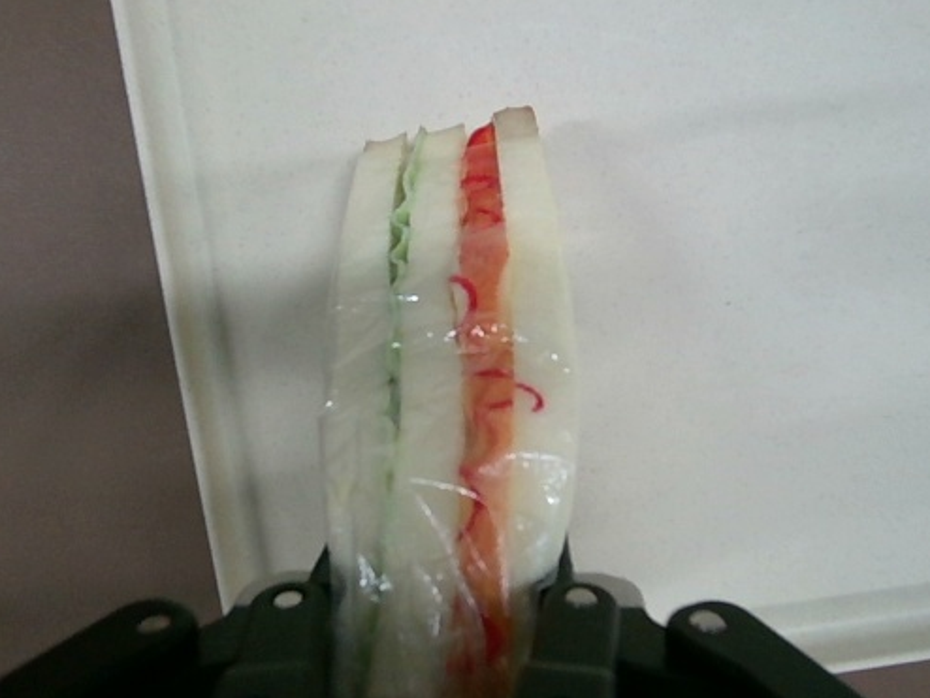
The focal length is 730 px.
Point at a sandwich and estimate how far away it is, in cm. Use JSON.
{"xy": [450, 426], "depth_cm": 13.2}
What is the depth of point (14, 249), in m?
0.210
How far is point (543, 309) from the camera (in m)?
0.147
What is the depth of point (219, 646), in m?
0.110
